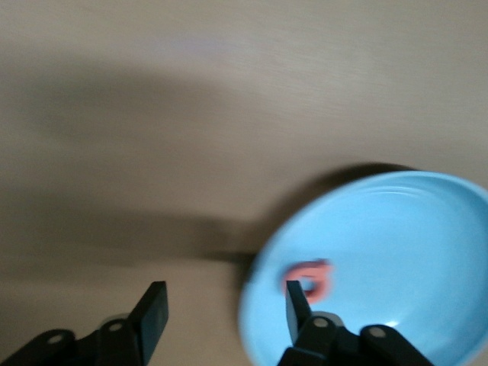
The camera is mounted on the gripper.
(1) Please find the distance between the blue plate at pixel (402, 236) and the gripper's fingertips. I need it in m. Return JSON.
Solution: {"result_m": 0.134}
